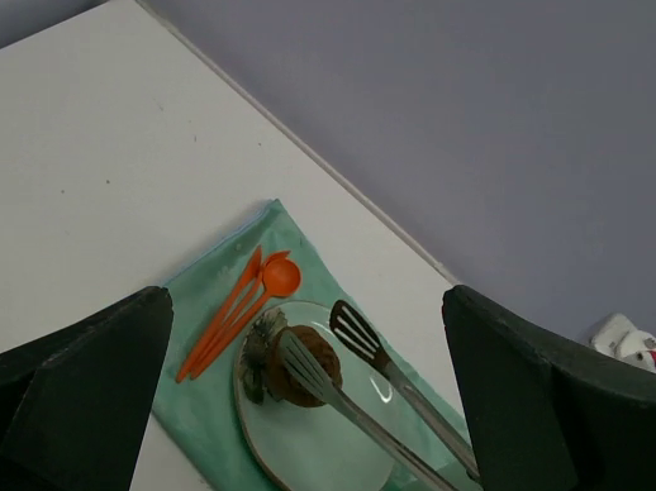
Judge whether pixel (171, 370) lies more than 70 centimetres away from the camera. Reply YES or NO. NO
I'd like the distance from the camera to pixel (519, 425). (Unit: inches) Close to 3.8 inches.
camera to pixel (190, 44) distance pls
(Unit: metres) 0.661 metres or so.
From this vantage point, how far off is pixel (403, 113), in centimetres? Somewhere near 65.9 centimetres.
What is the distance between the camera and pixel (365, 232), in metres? Roughly 0.696 metres from the viewpoint.
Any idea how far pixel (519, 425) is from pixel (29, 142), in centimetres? Roughly 45.1 centimetres in a straight line.
